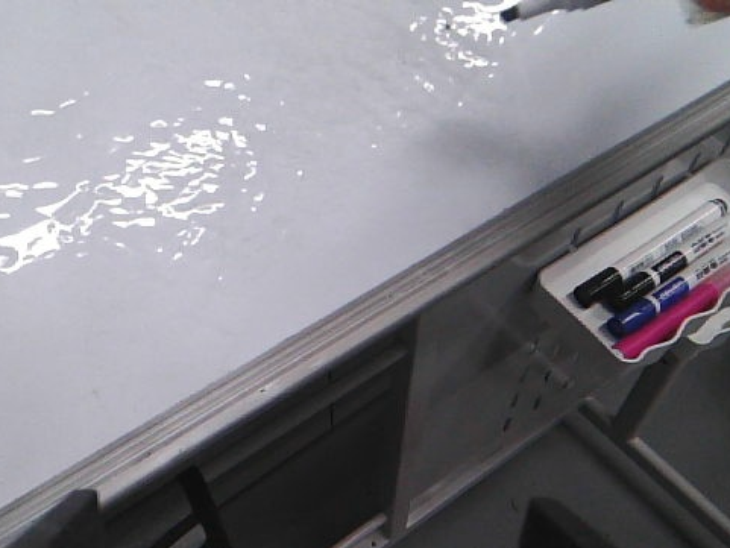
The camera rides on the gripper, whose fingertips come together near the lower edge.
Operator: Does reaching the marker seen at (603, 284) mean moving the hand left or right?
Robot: right
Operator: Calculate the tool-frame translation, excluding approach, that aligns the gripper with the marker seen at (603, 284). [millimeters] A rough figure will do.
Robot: right 202 millimeters, down 75 millimeters
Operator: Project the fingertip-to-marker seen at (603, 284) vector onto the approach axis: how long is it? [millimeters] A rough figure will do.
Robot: 388 millimeters
